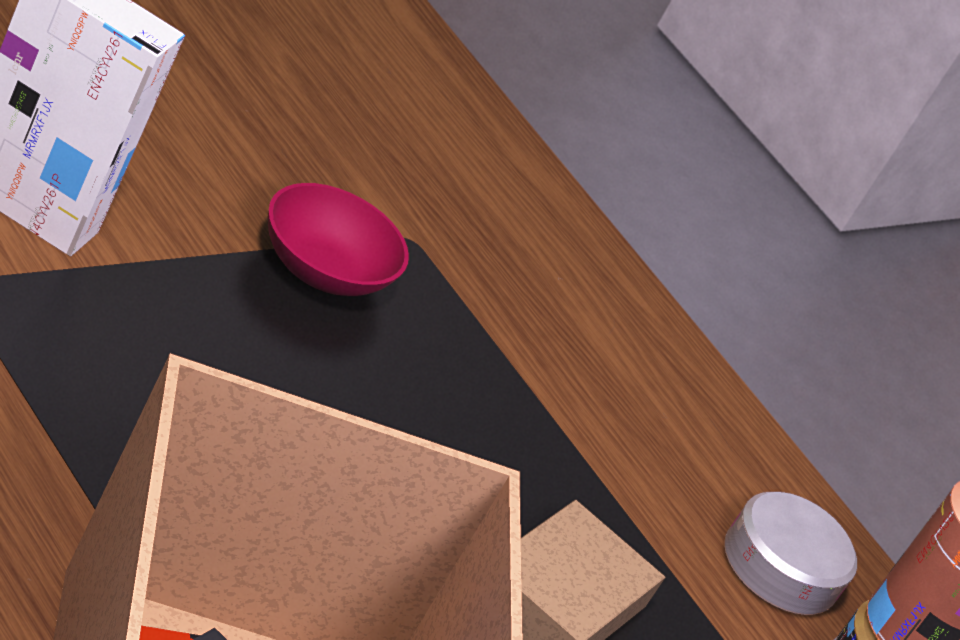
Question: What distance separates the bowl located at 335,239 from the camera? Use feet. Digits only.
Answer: 5.8

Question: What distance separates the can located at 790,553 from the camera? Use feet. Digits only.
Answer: 5.4

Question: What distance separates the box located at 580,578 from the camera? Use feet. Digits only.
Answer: 5.1

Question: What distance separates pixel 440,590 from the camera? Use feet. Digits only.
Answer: 4.7

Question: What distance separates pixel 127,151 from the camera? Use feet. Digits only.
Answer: 5.3

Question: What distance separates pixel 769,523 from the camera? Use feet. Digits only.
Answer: 5.5

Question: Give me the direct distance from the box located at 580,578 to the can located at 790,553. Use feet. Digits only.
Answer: 0.6

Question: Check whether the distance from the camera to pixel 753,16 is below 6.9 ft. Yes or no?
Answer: No.

